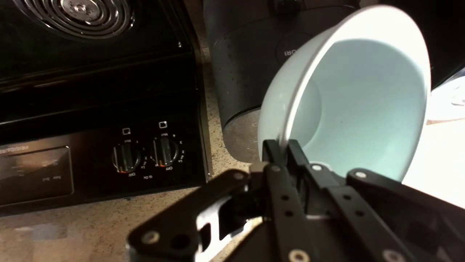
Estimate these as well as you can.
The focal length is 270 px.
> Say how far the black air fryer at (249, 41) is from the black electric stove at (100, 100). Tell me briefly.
My estimate is 36.3 centimetres.
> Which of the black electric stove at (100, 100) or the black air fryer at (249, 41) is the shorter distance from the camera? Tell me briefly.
That would be the black air fryer.
